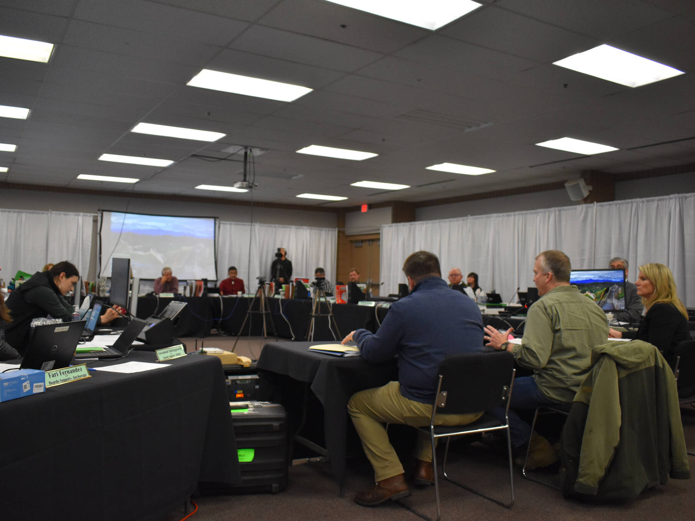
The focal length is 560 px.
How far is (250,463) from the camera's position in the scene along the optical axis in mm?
2722

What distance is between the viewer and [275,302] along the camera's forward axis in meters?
9.20

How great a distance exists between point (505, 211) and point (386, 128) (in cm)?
505

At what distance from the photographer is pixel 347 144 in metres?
7.04

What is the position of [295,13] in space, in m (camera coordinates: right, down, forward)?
(-0.34, -1.59, 3.57)

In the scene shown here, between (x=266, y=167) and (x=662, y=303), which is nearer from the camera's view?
(x=662, y=303)

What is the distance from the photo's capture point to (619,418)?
8.65 ft

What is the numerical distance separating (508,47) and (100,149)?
5.68m

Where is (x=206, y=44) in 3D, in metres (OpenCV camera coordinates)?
(-1.03, -1.59, 4.05)

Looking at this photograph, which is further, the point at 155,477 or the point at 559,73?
the point at 559,73

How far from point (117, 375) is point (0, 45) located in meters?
3.48

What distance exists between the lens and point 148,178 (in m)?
9.78

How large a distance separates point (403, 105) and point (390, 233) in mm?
6641

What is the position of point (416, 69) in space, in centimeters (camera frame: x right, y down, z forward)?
(56, -154, 450)

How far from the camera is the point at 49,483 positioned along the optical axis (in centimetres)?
155

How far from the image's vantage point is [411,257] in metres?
2.85

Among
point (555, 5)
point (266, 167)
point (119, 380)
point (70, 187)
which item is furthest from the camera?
point (70, 187)

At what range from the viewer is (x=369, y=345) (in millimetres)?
2713

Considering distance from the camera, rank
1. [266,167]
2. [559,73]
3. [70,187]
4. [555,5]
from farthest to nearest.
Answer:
[70,187]
[266,167]
[559,73]
[555,5]

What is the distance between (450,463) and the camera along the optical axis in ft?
10.9

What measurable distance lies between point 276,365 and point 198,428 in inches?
27.6

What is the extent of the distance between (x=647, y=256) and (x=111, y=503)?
7882 mm

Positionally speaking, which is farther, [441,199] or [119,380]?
[441,199]
